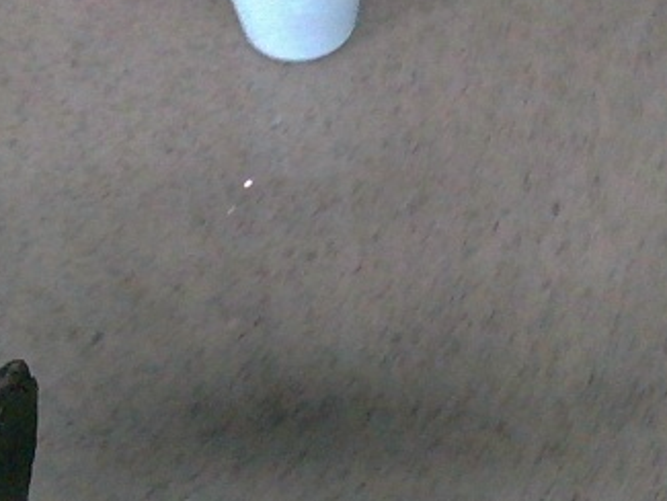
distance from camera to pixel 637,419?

~30.2 cm.

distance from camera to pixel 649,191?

~34.9 cm.

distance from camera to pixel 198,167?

~36.5 cm.

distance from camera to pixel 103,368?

~31.9 cm.

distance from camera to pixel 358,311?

~32.7 cm.

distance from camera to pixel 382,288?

~33.2 cm.

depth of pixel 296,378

~31.4 cm.

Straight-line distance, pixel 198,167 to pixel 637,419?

~20.6 cm.

